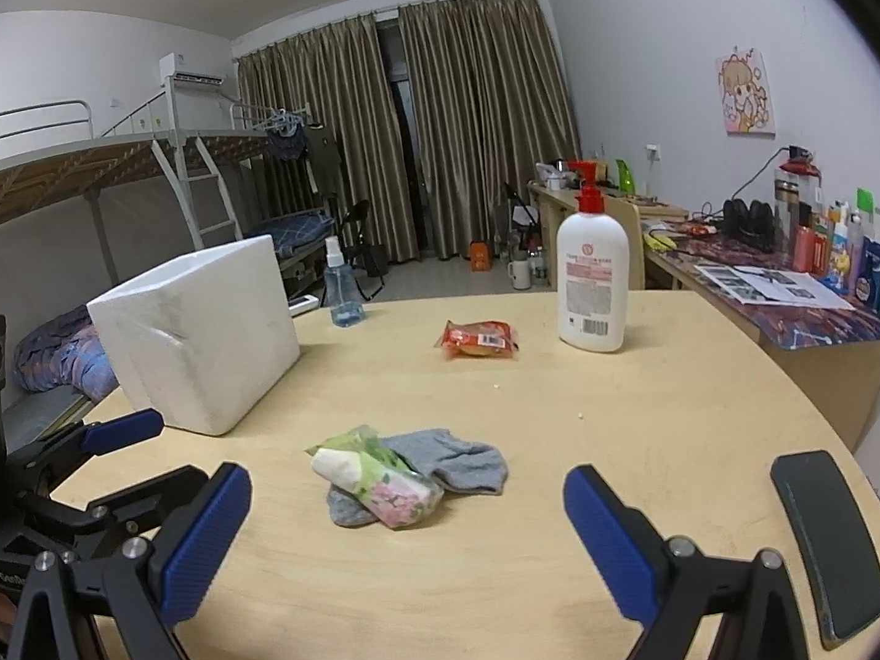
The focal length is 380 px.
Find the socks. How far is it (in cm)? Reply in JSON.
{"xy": [400, 484], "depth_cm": 21.5}
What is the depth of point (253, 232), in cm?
329.3
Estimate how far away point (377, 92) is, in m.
2.94
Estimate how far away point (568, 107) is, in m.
2.63
